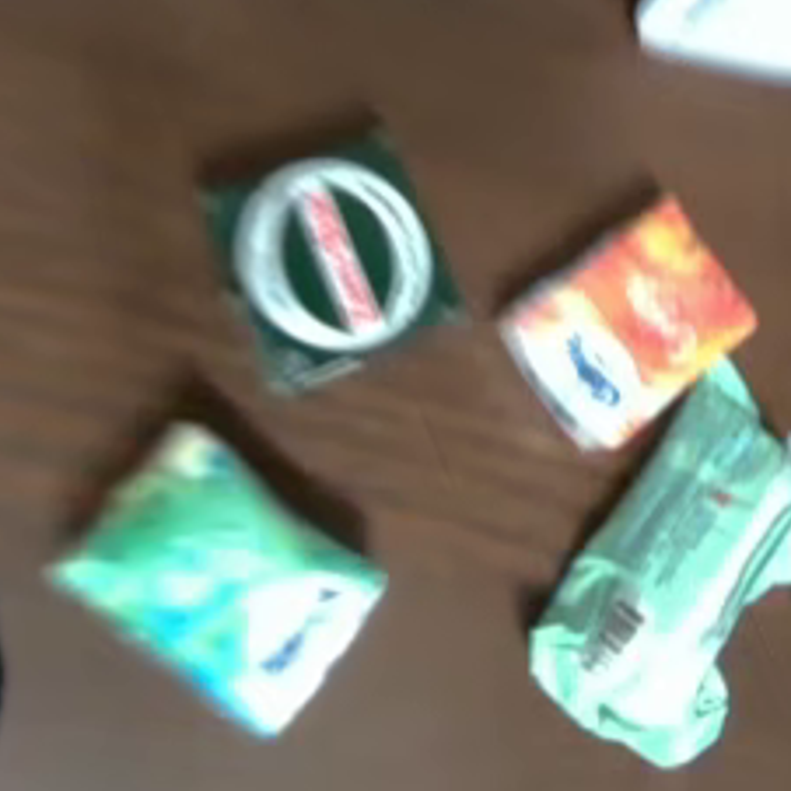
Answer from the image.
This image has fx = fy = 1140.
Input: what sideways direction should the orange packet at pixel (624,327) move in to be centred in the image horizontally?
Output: left
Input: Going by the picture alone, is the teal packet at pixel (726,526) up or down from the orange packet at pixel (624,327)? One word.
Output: down
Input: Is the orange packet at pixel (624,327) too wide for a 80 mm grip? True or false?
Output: false
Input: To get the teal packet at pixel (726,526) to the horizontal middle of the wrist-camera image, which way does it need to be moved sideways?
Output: left
